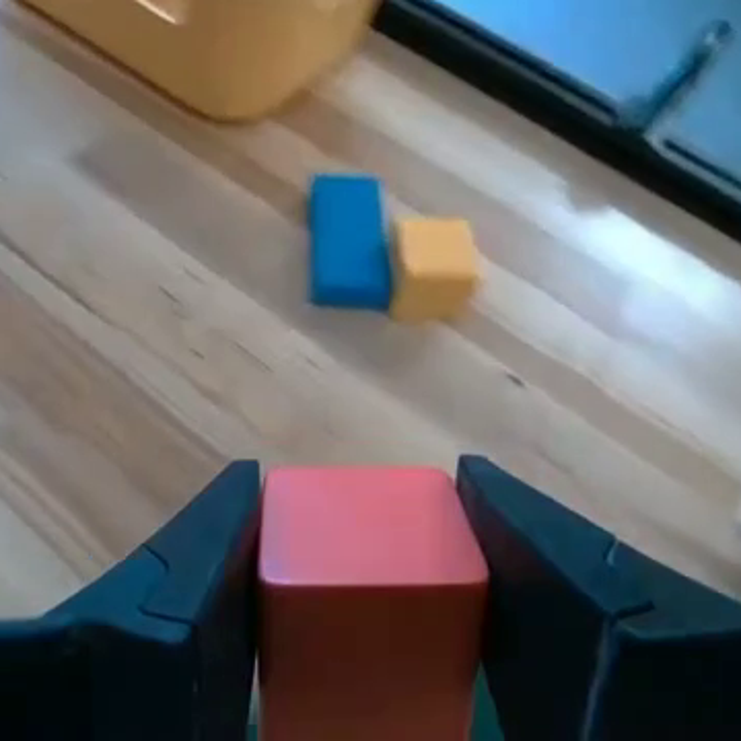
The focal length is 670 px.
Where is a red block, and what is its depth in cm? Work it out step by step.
Location: (367, 560)
Endpoints: (262, 603), (486, 603)
Size in pixels = 486 − 262 = 224 px
Physical size ≈ 2.8 cm
Distance = focal length × physical size ÷ size in pixels = 670 × 2.8 ÷ 224 = 8.4 cm
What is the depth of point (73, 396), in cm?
24.0
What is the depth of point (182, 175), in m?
0.297
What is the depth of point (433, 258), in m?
0.255
